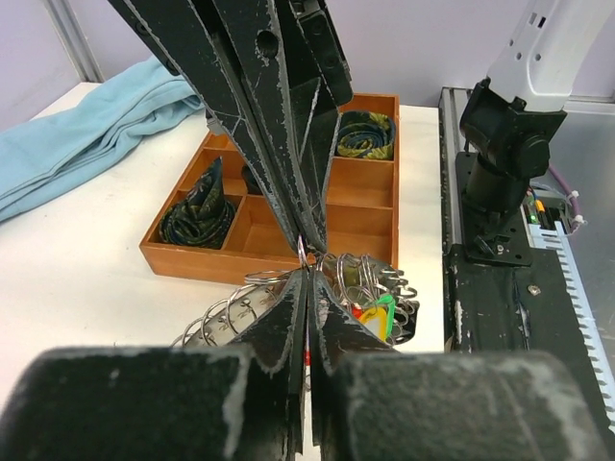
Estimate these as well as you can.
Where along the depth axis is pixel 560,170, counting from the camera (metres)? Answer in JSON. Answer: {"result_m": 0.51}
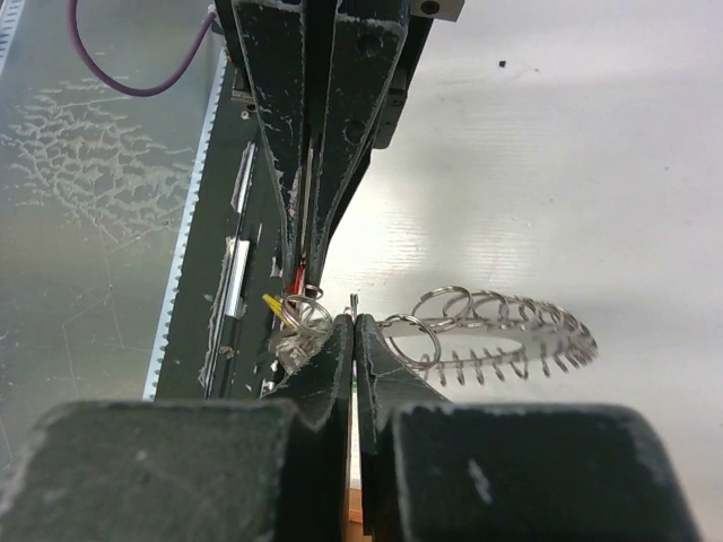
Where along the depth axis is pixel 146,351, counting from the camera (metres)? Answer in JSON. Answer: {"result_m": 0.40}
